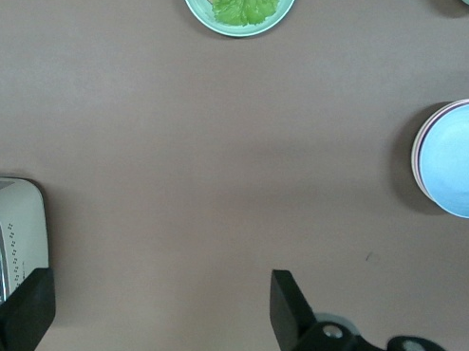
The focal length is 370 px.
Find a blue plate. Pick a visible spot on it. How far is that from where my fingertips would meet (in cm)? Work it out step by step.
Where the fingertips would meet: pixel (162, 292), depth ≈ 16.4 cm
Blue plate: pixel (459, 160), depth ≈ 64.6 cm
Ahead = object depth − fingertip depth = 64.6 − 16.4 = 48.2 cm
Right of the fingertips ≈ 49.6 cm
Down from the fingertips ≈ -4.8 cm
Distance = √(ahead² + right² + down²) = √(48.2² + 49.6² + (-4.8)²) = 69.3 cm
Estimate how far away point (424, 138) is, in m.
0.619
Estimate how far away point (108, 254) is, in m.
0.684
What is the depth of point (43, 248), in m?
0.640
